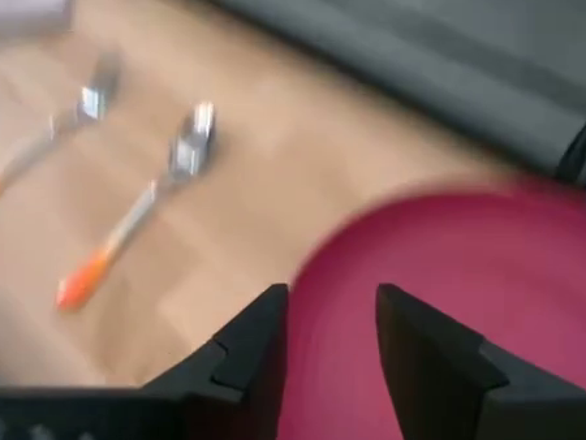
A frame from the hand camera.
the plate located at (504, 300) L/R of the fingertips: right
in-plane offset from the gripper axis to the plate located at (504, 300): 11.8 cm right, then 7.3 cm down
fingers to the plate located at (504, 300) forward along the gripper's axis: 13.3 cm
